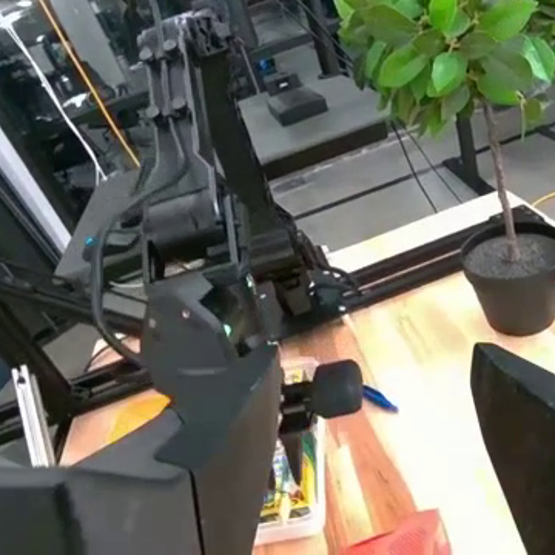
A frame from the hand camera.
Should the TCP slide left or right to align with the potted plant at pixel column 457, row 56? right
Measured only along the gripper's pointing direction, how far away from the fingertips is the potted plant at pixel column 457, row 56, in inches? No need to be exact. 12
